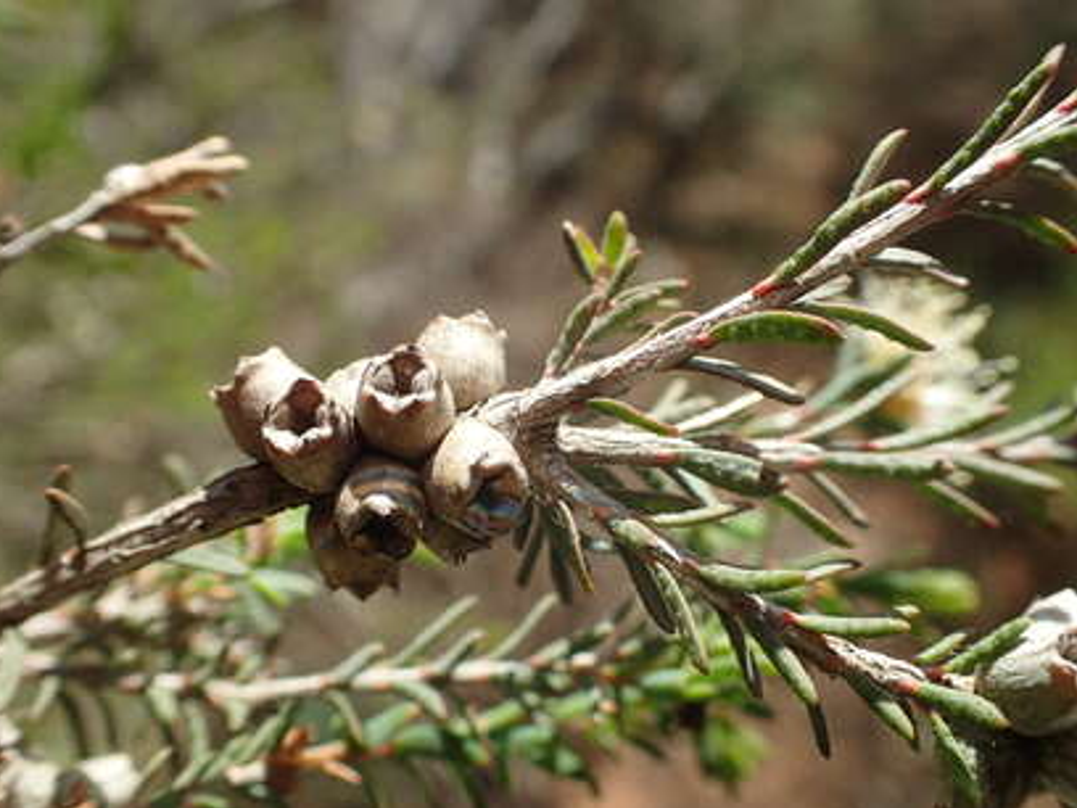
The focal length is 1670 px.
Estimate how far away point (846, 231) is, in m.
0.057
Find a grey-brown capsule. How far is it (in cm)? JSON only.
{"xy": [1054, 666], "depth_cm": 5.4}
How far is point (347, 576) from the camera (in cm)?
5.9
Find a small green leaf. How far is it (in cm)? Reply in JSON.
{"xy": [999, 120], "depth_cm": 5.6}
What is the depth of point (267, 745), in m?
0.074
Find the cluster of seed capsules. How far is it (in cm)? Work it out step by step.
Position in the image: (386, 450)
Edge pixels: (225, 421), (523, 471)
Apparent size = √((523 − 225)² + (471 − 421)²) = 302 px
Physical size ≈ 1.0 cm
Depth = focal length × physical size ÷ apparent size = 1670 × 1.0 ÷ 302 = 5.5 cm
